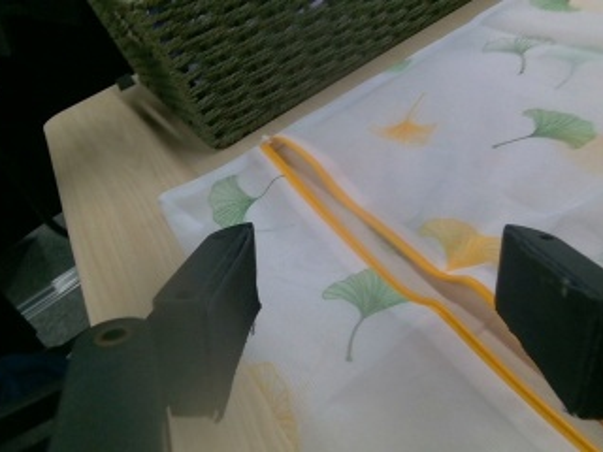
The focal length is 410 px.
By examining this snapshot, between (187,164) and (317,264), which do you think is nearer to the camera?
(317,264)

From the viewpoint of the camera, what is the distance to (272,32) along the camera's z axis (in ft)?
1.079

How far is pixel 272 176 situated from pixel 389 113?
0.332ft

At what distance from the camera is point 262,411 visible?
7.23 inches

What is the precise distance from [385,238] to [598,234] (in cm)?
10.6

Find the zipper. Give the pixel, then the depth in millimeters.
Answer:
(385, 249), 223 millimeters

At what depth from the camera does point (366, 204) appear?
0.250 meters

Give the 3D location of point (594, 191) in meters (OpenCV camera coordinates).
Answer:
(0.157, -0.019, 0.204)

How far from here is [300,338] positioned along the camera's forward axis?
0.202 m

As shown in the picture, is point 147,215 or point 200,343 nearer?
point 200,343

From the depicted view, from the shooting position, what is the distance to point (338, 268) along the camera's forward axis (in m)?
0.225

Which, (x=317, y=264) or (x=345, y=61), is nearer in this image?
(x=317, y=264)

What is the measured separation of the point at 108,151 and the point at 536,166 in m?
0.382

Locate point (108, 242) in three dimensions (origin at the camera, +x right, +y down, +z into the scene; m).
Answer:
(-0.141, 0.012, 0.316)

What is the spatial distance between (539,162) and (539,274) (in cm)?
18.5

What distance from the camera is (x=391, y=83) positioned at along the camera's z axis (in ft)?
1.108

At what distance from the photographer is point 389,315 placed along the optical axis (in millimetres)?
192

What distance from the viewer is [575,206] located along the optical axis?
0.201m
